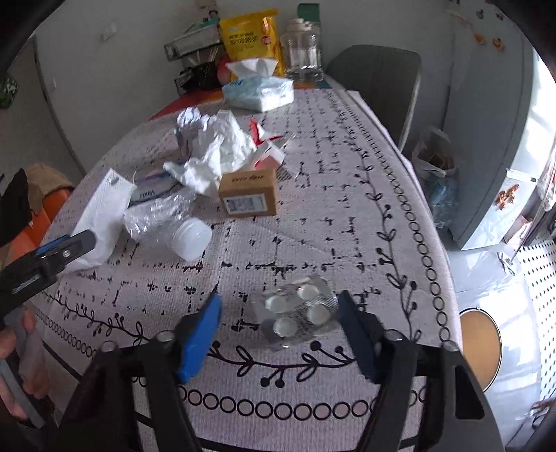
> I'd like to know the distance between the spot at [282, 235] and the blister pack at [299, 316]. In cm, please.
8.2cm
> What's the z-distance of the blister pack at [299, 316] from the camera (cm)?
9.9cm
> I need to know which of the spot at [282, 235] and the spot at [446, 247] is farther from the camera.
the spot at [446, 247]
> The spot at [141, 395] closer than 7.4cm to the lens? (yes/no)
no
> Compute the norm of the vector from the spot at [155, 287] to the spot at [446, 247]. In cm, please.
128.9cm
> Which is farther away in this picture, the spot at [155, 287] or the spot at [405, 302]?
the spot at [155, 287]
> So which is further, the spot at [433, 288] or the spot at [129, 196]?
the spot at [129, 196]
